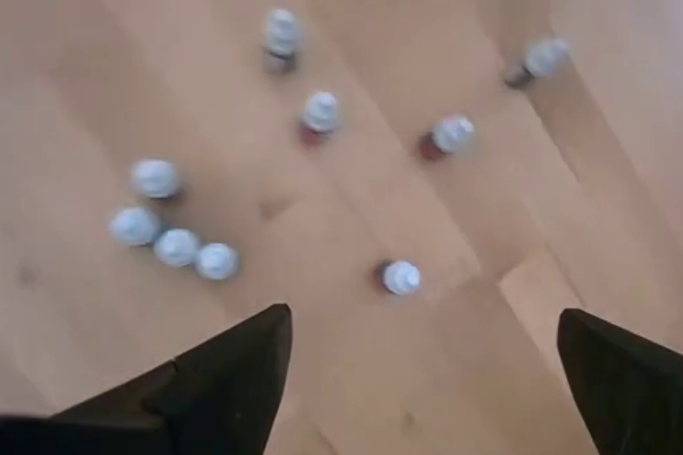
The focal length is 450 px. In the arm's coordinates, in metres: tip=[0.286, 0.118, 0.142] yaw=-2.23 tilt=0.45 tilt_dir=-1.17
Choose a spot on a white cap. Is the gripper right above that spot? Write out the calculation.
White cap: pixel (177, 241)
Going straight down, the gripper lands at: (342, 285)
Gap right in the image: about -0.080 m
Gap up in the image: about 0.023 m
Image right, in the arm's axes = (cos(yaw), sin(yaw)) = (cos(-2.23), sin(-2.23)) = (-0.612, -0.790)
Image up, in the arm's axes = (-sin(yaw), cos(yaw)) = (0.790, -0.612)
Move = gap right * image right + gap up * image up = -0.080 * (-0.612, -0.790) + 0.023 * (0.790, -0.612) = (0.067, 0.049) m
Goal = tip + move = (0.286, 0.118) + (0.067, 0.049) = (0.353, 0.167) m
Distance to move = sqrt(0.067^2 + 0.049^2) = 0.083 m
Lined up (within 0.02 m)? 0.083 >= 0.02, so no
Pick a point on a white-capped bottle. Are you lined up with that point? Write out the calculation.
White-capped bottle: pixel (135, 226)
Going straight down, the gripper lands at: (342, 285)
Gap right in the image: about -0.097 m
Gap up in the image: about 0.029 m
Image right, in the arm's axes = (cos(yaw), sin(yaw)) = (cos(-2.23), sin(-2.23)) = (-0.612, -0.790)
Image up, in the arm's axes = (-sin(yaw), cos(yaw)) = (0.790, -0.612)
Move = gap right * image right + gap up * image up = -0.097 * (-0.612, -0.790) + 0.029 * (0.790, -0.612) = (0.082, 0.059) m
Goal = tip + move = (0.286, 0.118) + (0.082, 0.059) = (0.368, 0.177) m
Distance to move = sqrt(0.082^2 + 0.059^2) = 0.101 m
Lined up (within 0.02 m)? 0.101 >= 0.02, so no
